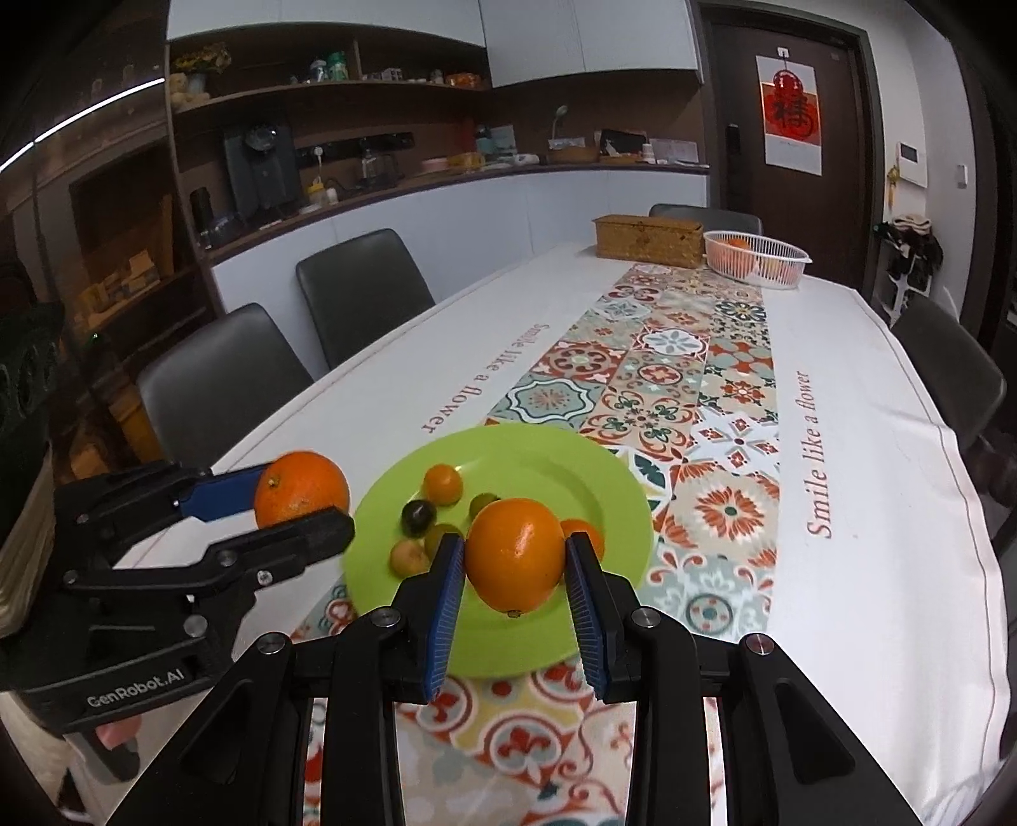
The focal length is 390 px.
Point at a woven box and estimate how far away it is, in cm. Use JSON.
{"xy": [672, 242], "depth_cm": 75.3}
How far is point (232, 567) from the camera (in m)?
0.08
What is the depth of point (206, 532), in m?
0.31
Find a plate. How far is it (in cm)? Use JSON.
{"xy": [559, 469], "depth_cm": 31.1}
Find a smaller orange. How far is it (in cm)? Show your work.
Position in the image: (443, 483)
Opposite edges: (439, 505), (446, 464)
Apparent size = √((446 − 439)² + (505 − 464)²) = 42 px
Physical size ≈ 3.2 cm
Distance = focal length × physical size / apparent size = 390 × 3.2 / 42 = 29.7 cm
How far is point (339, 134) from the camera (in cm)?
114.3
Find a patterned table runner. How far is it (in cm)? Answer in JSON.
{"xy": [662, 374], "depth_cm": 42.8}
